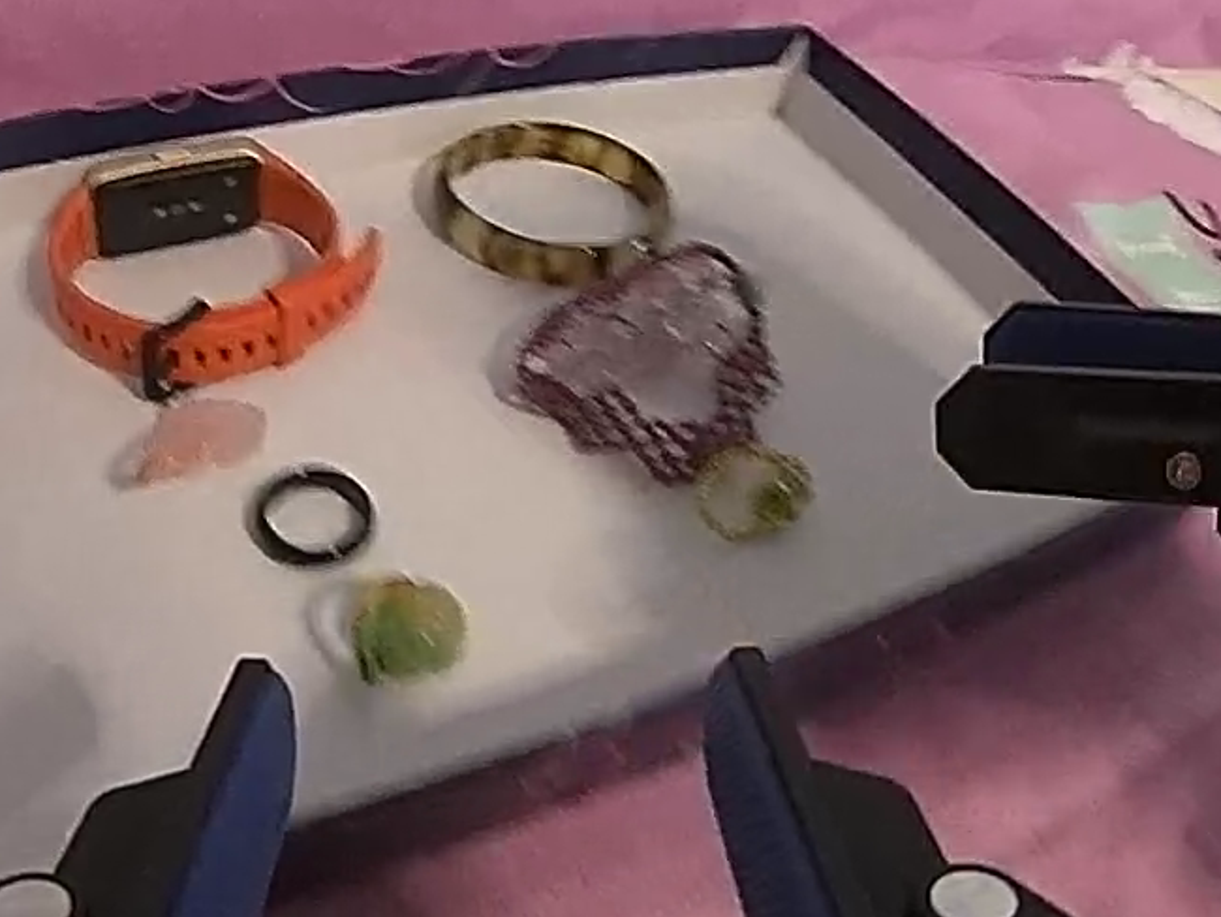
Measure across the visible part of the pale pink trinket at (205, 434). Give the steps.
Physical span ≈ 2.7 cm
Opposite edges: (130, 451), (265, 422)
Span in pixels = √((265 - 130)² + (451 - 422)²) = 138 px
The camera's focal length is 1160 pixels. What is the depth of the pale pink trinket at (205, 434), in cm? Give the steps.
Depth = focal length × physical span / span in pixels = 1160 × 2.7 / 138 = 22.7 cm
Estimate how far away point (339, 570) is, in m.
0.207
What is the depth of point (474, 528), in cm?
21.9
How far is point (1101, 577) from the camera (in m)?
0.227
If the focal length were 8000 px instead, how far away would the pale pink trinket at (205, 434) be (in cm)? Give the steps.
Depth = focal length × physical span / span in pixels = 8000 × 2.7 / 138 = 156.5 cm
